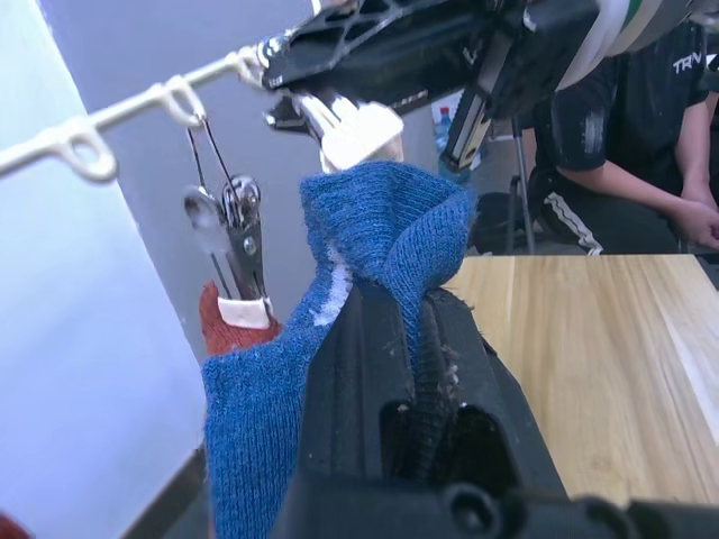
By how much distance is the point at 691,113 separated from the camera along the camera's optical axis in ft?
3.065

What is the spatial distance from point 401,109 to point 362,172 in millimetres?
47

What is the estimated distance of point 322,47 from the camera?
4.52 inches

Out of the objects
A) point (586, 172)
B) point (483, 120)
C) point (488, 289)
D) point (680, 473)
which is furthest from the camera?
point (586, 172)

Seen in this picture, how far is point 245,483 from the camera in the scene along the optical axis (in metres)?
0.085

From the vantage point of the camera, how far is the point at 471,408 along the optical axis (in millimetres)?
62

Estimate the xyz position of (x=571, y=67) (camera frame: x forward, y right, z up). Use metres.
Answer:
(0.142, 0.070, 0.064)

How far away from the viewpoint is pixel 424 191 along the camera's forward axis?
104mm

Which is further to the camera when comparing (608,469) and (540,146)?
(540,146)

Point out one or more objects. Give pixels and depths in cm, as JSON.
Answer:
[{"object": "small metal clip", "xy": [356, 129], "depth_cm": 12.0}]

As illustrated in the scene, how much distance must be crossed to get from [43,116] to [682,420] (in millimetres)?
880

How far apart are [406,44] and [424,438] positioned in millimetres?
99

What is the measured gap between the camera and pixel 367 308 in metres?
0.082

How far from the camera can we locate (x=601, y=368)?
1.164 feet

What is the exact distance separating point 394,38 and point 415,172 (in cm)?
4.0

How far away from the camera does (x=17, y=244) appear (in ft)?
2.216

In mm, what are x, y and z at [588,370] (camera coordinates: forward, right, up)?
(357, 190, -85)

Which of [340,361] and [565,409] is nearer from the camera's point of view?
[340,361]
